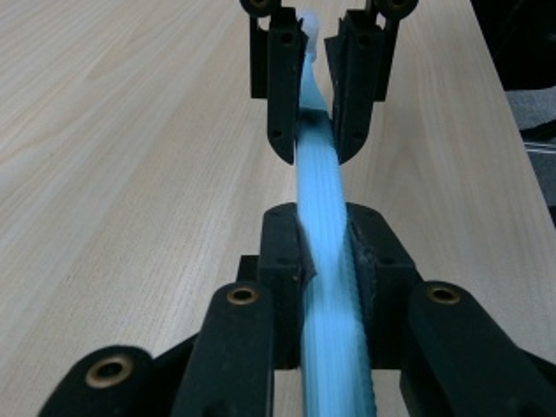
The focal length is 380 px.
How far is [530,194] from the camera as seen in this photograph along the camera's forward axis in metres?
0.175

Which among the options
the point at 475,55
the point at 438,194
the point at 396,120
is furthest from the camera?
the point at 475,55

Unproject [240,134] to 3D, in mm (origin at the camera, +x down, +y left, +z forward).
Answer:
(-40, 20, 205)

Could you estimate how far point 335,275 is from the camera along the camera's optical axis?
0.078 m

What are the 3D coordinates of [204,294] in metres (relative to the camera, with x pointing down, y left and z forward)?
(0.032, 0.027, 0.141)

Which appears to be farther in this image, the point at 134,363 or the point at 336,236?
the point at 336,236

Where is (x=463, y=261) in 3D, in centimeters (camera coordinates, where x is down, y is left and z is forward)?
(2.1, -7.4, 15.0)

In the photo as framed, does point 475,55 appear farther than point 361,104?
Yes

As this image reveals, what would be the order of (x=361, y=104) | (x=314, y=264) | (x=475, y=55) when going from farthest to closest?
(x=475, y=55), (x=361, y=104), (x=314, y=264)

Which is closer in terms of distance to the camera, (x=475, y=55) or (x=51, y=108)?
(x=51, y=108)

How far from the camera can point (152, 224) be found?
164 millimetres

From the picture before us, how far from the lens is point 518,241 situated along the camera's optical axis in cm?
15.6

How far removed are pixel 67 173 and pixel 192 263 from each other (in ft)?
0.283

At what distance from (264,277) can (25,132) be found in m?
0.198

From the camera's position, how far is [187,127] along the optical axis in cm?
21.0

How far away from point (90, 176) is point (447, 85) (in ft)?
0.702

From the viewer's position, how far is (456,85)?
0.782 feet

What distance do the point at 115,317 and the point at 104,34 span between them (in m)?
0.238

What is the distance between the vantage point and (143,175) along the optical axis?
0.185 metres

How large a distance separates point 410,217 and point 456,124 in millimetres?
81

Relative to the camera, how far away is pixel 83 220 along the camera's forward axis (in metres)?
0.166

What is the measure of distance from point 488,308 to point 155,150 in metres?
0.166

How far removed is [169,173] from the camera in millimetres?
186
